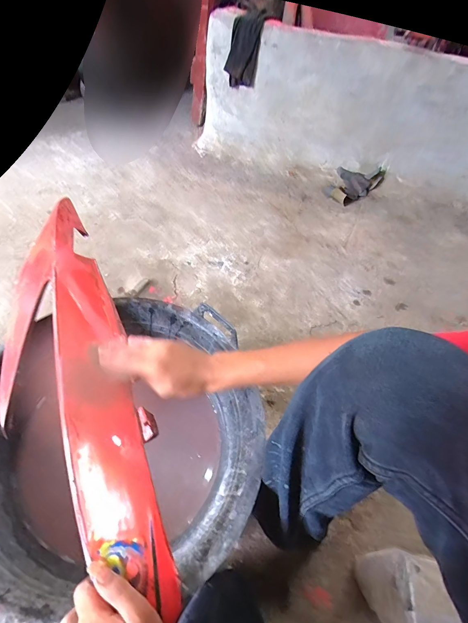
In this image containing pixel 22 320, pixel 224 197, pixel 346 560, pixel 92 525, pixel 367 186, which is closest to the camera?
pixel 92 525

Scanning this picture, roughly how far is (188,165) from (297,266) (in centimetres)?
72.8

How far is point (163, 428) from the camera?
1.898 ft

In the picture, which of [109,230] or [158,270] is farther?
[109,230]

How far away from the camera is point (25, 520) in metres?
0.472

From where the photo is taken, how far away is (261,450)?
457mm

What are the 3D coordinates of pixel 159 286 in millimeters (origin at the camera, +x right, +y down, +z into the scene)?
(-220, -73, 913)

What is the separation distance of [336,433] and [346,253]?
92.4cm

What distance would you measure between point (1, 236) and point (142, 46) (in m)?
1.150

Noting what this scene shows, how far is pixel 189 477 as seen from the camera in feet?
1.805

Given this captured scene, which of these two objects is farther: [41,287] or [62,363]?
[41,287]

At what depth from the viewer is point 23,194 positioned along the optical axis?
1.127 m

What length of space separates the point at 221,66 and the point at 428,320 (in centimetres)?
120.9

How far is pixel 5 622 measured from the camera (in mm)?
322

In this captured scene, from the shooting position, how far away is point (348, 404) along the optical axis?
22.3cm

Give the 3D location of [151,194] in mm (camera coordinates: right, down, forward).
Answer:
(-315, -448, 1185)

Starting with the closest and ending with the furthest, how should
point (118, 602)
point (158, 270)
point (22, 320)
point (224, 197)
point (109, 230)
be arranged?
point (118, 602)
point (22, 320)
point (158, 270)
point (109, 230)
point (224, 197)

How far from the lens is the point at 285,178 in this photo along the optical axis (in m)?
1.346

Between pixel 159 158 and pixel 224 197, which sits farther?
pixel 159 158

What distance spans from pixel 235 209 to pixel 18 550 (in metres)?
1.070

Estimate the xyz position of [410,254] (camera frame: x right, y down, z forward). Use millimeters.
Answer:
(635, -204, 1112)

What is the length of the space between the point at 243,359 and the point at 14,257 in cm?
84.3

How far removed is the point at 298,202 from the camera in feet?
4.094
